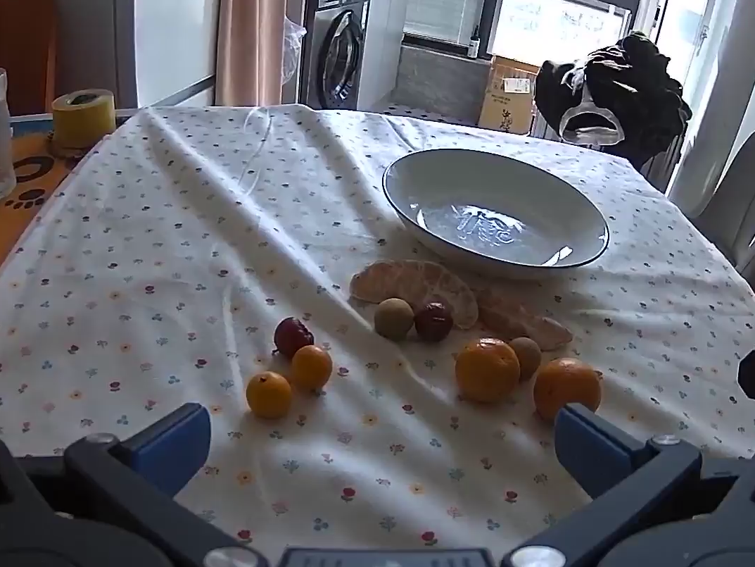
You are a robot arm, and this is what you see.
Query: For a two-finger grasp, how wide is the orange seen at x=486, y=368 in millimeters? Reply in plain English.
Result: I'd say 39 millimetres.
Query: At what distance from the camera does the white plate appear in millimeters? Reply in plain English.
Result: 494 millimetres from the camera.
